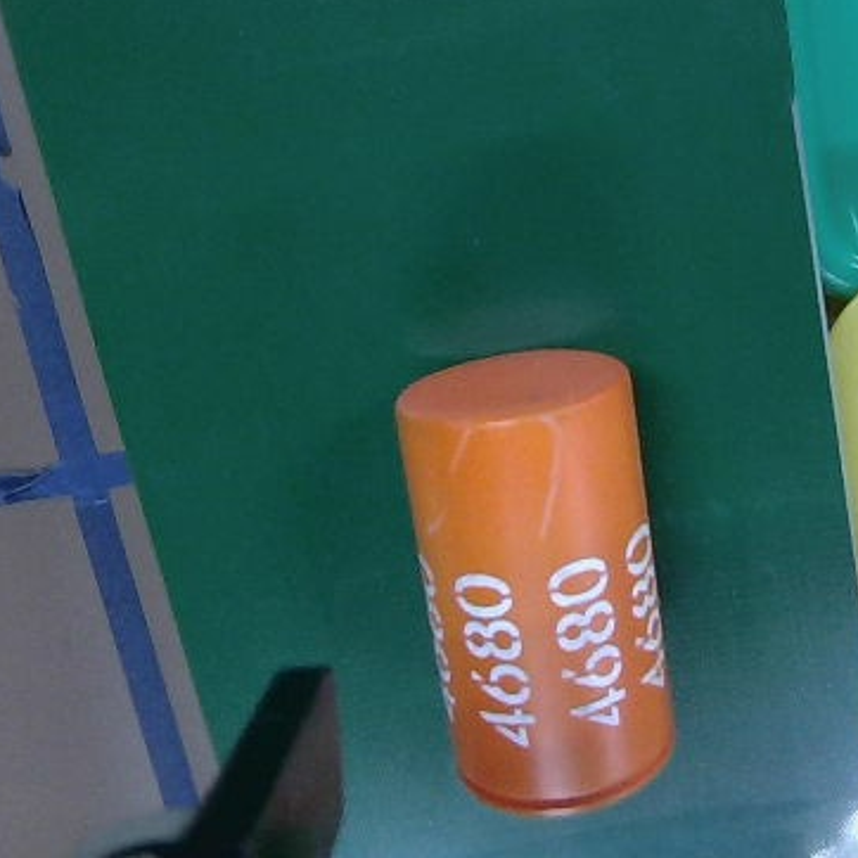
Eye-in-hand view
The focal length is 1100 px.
Q1. What gripper opening do I need for the orange plastic cylinder?
A1. 4.3 centimetres

Q2. What depth does the camera see the orange plastic cylinder at?
A2. 18.8 centimetres

Q3. The orange plastic cylinder — real length?
A3. 8.5 centimetres

